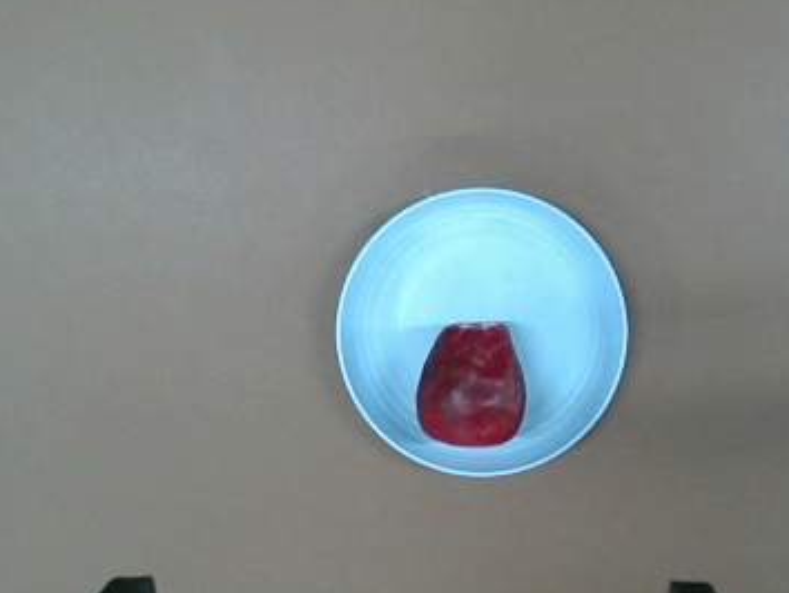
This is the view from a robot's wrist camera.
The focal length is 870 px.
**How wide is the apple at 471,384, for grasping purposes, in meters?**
0.068 m

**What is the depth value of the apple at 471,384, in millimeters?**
546 mm

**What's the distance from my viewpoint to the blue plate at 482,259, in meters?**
0.606 m

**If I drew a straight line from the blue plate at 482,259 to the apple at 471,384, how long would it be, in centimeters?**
10.2 cm

